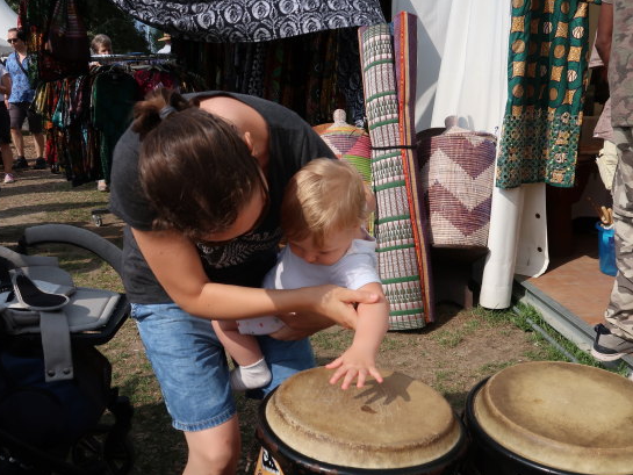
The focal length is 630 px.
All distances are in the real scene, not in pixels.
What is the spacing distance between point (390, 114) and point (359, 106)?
1105mm

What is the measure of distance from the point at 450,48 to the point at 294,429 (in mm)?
3535

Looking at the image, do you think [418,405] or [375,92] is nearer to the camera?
[418,405]

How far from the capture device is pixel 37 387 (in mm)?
1929

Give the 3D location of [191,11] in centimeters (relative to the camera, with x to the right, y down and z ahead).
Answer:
(-83, -149, 413)

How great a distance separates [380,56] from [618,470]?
289 cm

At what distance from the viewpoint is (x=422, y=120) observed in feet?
14.8

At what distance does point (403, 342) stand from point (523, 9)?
1.97m

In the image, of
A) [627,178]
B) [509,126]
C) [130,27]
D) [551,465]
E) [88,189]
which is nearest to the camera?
[551,465]

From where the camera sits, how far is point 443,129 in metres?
4.13

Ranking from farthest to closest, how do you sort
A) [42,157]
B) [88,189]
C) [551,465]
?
1. [42,157]
2. [88,189]
3. [551,465]

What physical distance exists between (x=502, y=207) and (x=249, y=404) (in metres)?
1.87

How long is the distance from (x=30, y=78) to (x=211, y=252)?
4198mm

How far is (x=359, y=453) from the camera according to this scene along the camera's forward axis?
1307 mm

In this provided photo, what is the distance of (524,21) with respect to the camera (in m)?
3.39

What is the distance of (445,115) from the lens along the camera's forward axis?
170 inches

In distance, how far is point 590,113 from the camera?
5175 mm

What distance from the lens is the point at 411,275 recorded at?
3.73 metres

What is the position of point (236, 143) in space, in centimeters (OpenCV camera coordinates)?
(-17, -19, 129)

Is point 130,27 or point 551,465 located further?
point 130,27

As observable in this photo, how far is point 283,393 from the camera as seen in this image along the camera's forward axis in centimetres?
152

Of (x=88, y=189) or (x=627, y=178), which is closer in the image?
(x=627, y=178)

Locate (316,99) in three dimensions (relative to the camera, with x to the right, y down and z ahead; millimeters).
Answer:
(0, -1109, 5024)
